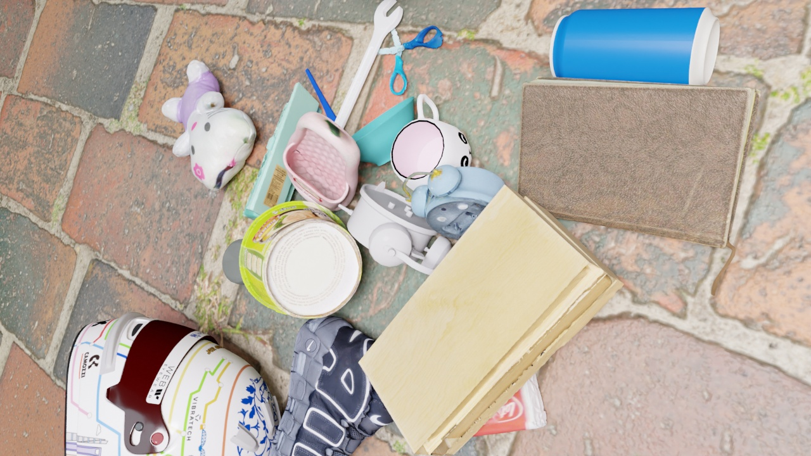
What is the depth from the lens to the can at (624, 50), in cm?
58.5
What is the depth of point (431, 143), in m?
0.658
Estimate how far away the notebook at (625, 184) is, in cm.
57.7
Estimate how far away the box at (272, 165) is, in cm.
81.7
